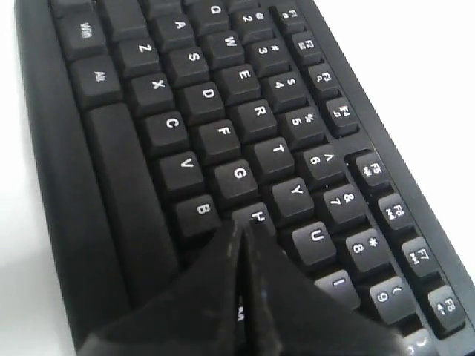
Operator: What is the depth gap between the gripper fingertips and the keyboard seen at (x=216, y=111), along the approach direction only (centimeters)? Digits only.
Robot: 5.1
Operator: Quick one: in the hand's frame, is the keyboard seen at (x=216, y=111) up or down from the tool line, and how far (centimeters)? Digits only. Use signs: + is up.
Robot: 4.0
